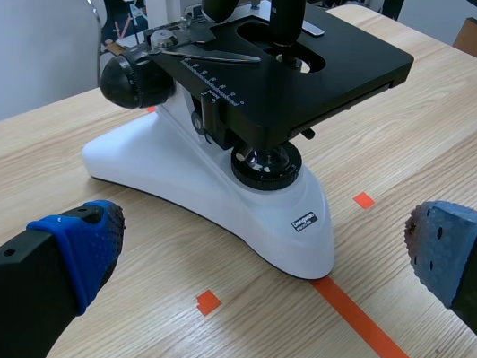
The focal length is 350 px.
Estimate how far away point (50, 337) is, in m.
0.084
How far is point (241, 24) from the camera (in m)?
0.264
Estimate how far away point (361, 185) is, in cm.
42.1
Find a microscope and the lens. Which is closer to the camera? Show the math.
Microscope: pixel (217, 182), depth: about 33.4 cm
Lens: pixel (287, 20), depth: about 22.0 cm
Comparison: 22.0 < 33.4
Answer: lens
